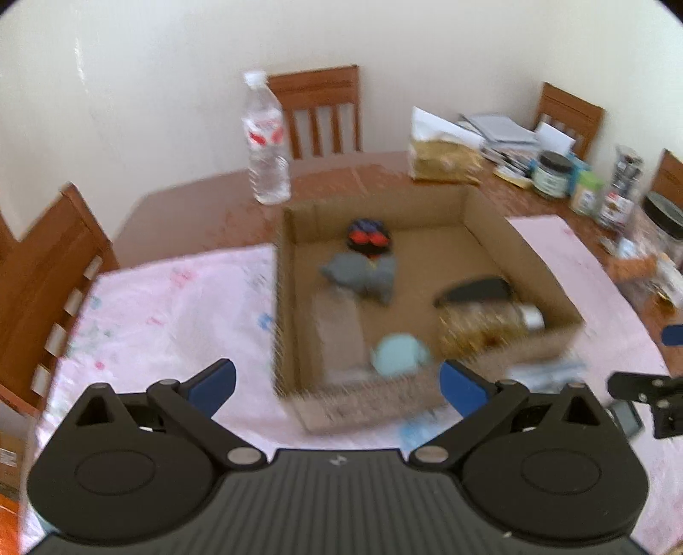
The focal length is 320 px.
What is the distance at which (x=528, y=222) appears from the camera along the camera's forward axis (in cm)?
42.8

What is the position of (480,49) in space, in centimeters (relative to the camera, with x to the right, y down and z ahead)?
(61.2, -101.3, 97.0)

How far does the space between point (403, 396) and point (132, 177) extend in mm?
1447

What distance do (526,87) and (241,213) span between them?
57.92 inches

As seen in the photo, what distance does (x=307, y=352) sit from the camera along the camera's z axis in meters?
0.284

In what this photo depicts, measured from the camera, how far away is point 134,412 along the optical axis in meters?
0.079

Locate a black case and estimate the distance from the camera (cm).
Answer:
[474,290], 29.9 cm

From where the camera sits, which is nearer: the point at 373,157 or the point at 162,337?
the point at 162,337

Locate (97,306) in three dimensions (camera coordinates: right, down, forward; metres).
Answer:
(-0.345, 0.028, 0.360)

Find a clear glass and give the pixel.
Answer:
(337,329)

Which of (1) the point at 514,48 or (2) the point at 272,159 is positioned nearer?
(2) the point at 272,159

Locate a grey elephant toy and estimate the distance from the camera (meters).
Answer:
(359, 273), 0.301 meters

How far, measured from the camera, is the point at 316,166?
0.601 m

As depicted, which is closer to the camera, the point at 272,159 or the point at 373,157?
the point at 272,159

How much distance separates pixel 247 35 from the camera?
0.853 meters

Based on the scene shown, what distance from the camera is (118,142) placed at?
39.78 inches

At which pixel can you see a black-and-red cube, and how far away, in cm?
[369,237], 35.5 cm

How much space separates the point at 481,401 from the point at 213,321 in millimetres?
301

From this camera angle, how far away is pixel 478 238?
0.382 meters

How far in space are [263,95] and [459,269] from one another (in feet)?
1.200

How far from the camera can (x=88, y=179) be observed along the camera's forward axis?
107.1cm

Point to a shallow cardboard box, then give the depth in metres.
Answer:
(512, 243), 0.305 metres
